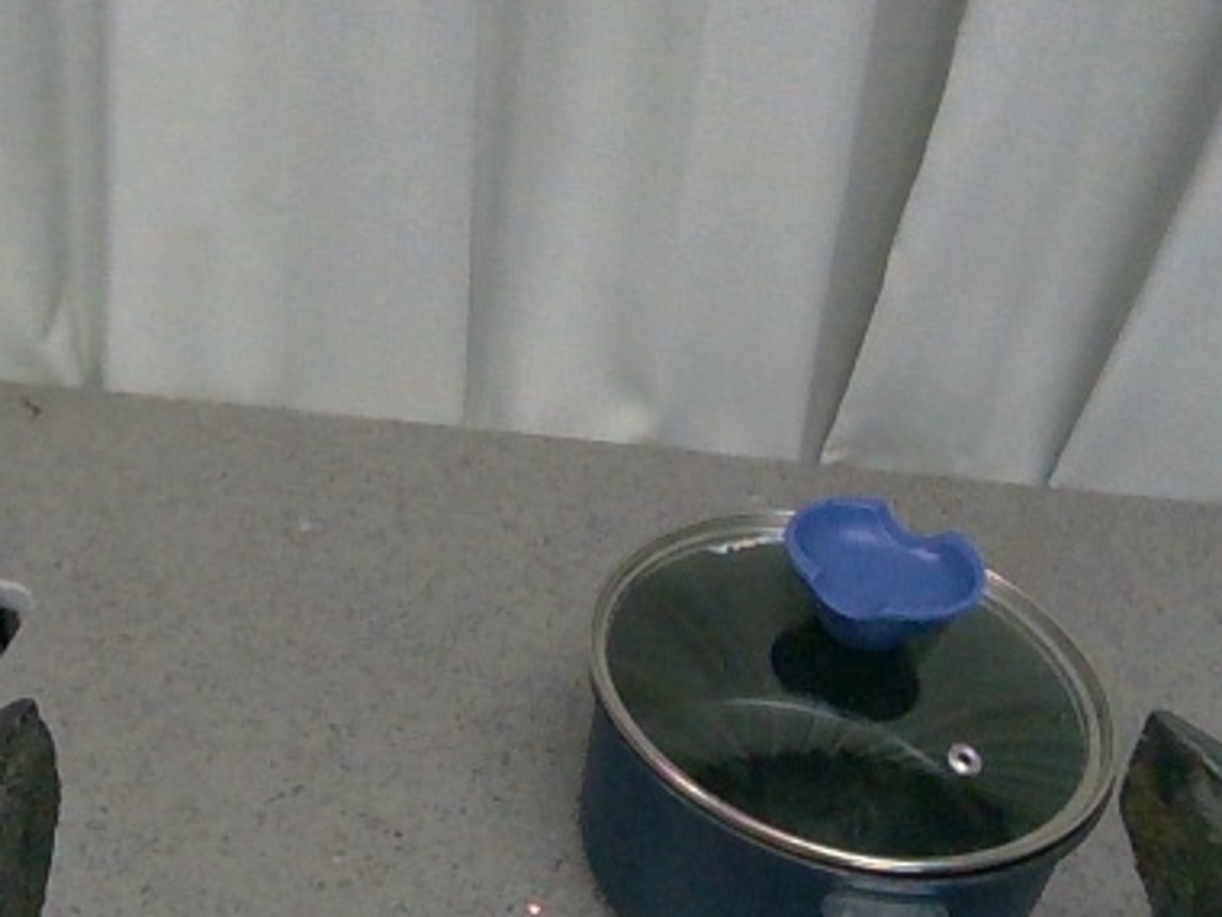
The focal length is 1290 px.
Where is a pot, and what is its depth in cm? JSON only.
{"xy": [853, 831], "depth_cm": 36.4}
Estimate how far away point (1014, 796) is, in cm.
38.1
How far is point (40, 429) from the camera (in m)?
0.691
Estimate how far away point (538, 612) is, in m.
0.582
